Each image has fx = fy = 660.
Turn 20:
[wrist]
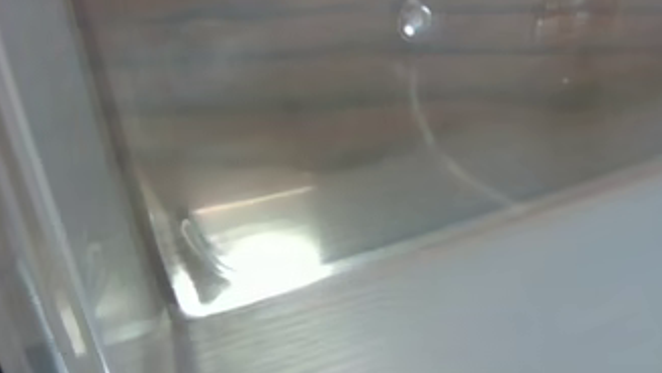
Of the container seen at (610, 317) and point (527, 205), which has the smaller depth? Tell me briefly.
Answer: Should be the container seen at (610, 317).
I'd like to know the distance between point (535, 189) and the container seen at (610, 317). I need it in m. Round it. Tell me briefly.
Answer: My estimate is 0.06 m.
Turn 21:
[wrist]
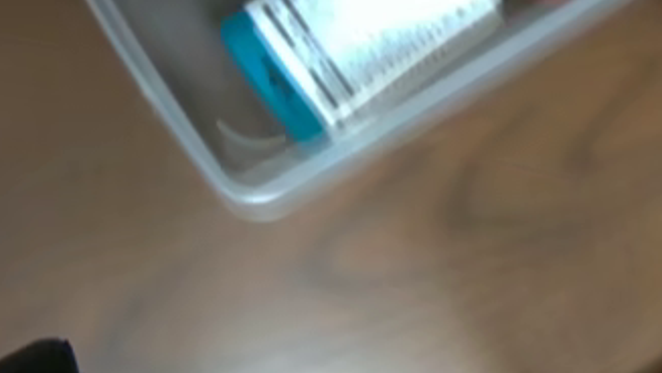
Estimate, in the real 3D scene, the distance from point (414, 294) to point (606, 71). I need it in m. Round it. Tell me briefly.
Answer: roughly 0.21 m
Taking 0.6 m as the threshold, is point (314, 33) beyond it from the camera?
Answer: nope
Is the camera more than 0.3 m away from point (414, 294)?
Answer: yep
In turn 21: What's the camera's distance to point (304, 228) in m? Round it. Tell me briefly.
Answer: Roughly 0.40 m.
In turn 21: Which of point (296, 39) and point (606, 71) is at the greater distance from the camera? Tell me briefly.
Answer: Point (606, 71) is the more distant one.
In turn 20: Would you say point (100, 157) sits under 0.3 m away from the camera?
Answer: yep
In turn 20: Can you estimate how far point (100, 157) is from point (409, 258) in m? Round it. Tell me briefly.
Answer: Around 0.10 m.
